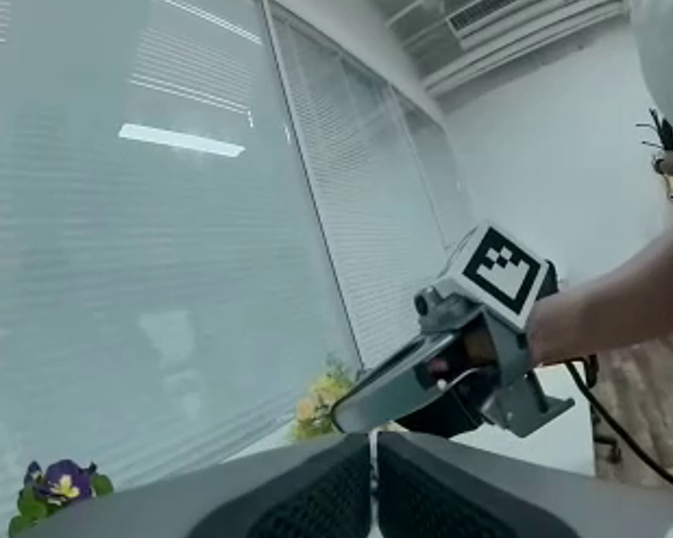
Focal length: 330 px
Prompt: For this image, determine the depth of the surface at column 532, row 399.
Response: 0.210 metres

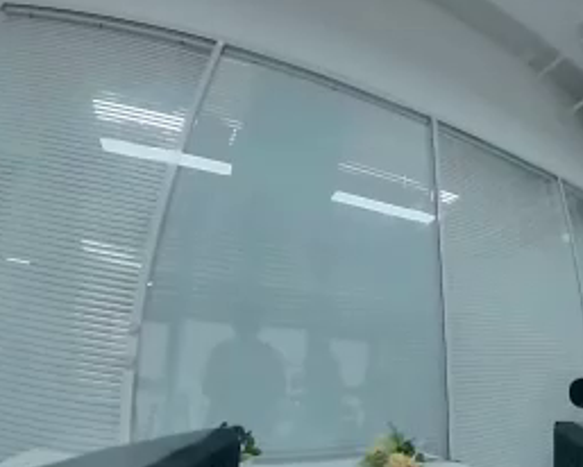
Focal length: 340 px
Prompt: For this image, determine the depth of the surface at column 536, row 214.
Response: 1.615 metres

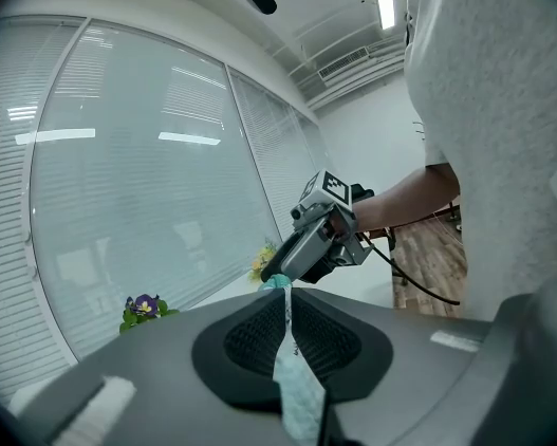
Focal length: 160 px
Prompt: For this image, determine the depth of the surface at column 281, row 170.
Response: 1.225 metres

